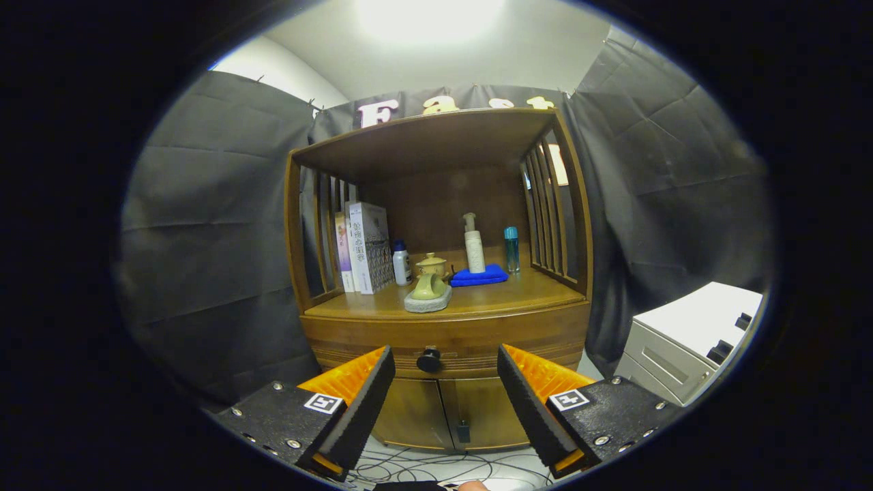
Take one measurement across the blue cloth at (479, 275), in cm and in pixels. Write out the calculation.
True size ≈ 12.9 cm
Endpoints: (452, 279), (503, 272)
Apparent size = √((503 - 452)² + (279 - 272)²) = 51 px
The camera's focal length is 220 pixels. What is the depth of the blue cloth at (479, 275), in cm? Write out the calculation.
Distance from the camera = focal length × true size / apparent size = 220 × 12.9 / 51 = 55.6 cm
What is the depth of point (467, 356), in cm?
34.3
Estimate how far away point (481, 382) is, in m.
0.344
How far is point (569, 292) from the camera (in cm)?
35.9
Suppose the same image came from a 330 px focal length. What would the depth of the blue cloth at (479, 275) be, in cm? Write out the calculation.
Distance from the camera = focal length × true size / apparent size = 330 × 12.9 / 51 = 83.5 cm
